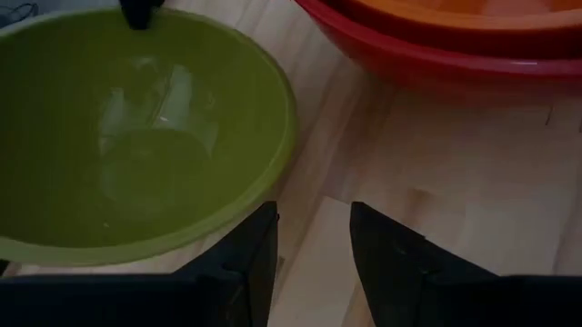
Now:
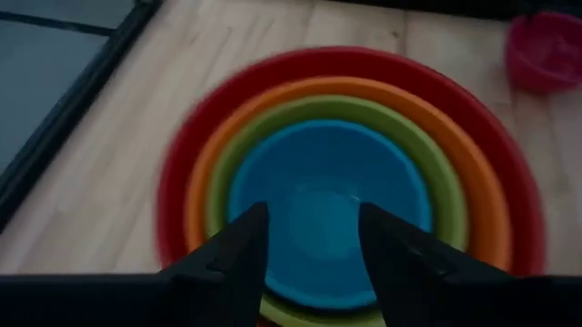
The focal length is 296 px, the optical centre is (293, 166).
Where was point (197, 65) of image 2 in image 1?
out of view
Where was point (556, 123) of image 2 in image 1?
out of view
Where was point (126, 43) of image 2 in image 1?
out of view
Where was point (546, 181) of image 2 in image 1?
out of view
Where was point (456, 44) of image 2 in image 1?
out of view
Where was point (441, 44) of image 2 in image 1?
out of view
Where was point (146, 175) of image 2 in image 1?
out of view
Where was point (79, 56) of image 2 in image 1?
out of view
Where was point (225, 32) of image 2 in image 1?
out of view
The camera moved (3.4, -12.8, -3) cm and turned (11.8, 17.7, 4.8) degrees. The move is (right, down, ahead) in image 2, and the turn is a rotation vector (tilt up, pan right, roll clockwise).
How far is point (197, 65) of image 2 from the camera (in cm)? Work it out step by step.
Match in image 1: out of view, so can't triangulate
Depth ≈ 41.3 cm
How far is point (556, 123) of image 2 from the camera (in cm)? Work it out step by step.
Match in image 1: out of view, so can't triangulate
Depth ≈ 35.6 cm
